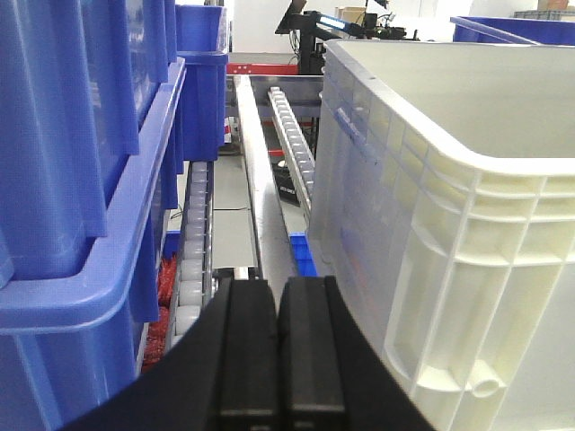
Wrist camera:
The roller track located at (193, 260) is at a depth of 19.4 inches.
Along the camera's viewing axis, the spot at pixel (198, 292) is 18.0 inches out.
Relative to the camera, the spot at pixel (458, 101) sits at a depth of 17.8 inches.
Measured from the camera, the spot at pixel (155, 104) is 15.8 inches away.
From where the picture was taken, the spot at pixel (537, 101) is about 18.3 inches away.
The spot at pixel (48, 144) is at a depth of 6.9 inches.
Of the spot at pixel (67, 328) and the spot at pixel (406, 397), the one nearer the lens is the spot at pixel (406, 397).
